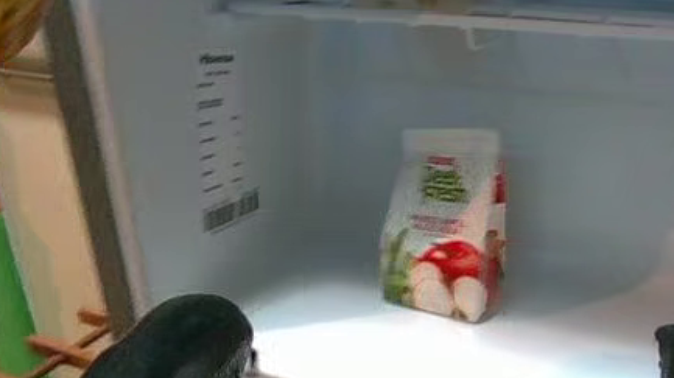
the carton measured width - 0.078 meters
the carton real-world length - 0.120 meters
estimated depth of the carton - 0.395 meters
